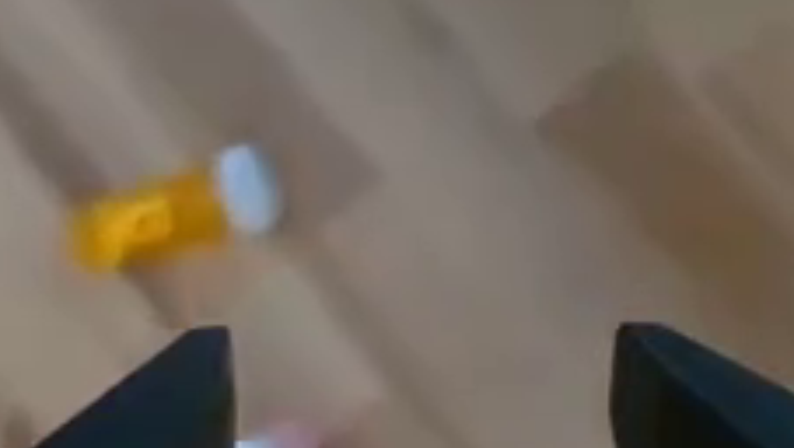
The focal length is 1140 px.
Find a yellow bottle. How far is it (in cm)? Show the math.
Location: (215, 204)
Edges: (73, 234), (276, 183)
Apparent span = sqrt((276 - 73)^2 + (234 - 183)^2) = 209 px
Physical span ≈ 6.7 cm
Depth = focal length * physical span / apparent span = 1140 * 6.7 / 209 = 36.5 cm
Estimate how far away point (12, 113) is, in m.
0.383
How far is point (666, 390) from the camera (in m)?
0.091
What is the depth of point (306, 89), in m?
0.360
